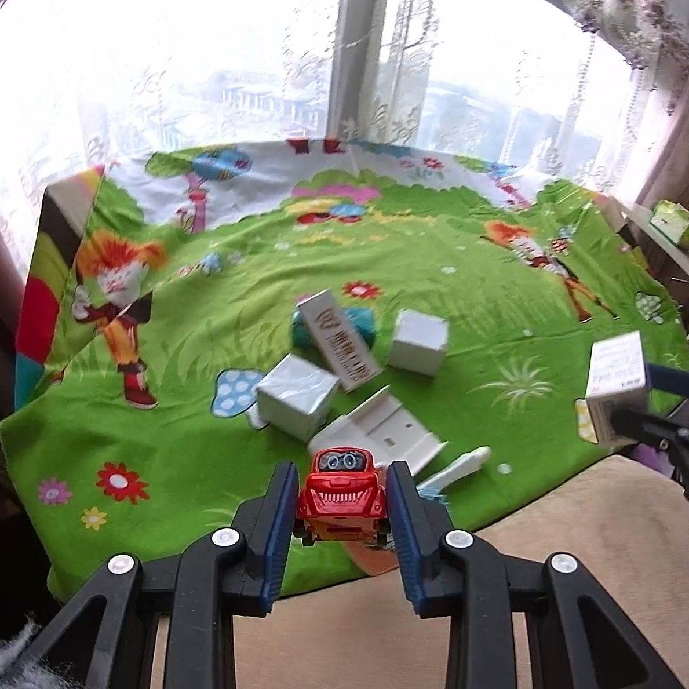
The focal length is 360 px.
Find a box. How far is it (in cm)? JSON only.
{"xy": [295, 395], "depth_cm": 23.3}
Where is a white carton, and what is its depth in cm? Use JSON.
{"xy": [338, 340], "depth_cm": 27.3}
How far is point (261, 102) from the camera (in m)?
0.47
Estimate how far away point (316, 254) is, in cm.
40.6
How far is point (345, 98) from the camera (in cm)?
50.5
